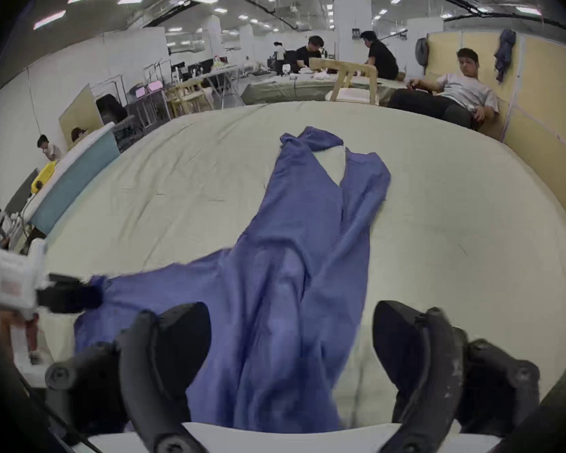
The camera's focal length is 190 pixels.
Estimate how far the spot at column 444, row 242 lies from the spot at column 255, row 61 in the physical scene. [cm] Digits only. 797.1
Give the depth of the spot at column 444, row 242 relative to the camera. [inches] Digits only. 8.4
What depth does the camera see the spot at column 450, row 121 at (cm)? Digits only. 71.6
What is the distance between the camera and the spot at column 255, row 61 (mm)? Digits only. 5277
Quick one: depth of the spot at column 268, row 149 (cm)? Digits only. 44.3
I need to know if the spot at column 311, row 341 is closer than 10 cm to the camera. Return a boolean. False
